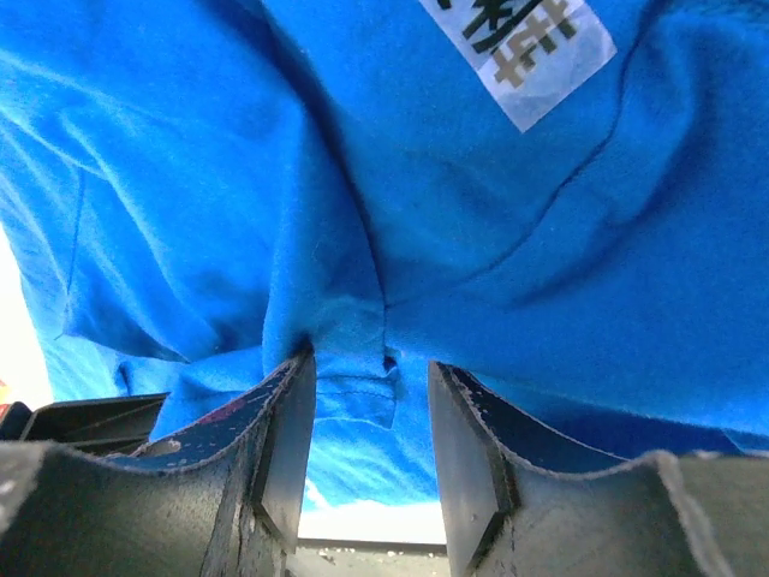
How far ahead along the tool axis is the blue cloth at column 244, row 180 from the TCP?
1.2 centimetres
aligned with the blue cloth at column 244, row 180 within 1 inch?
No
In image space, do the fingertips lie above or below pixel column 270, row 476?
Above
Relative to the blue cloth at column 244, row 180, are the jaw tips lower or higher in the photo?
Lower
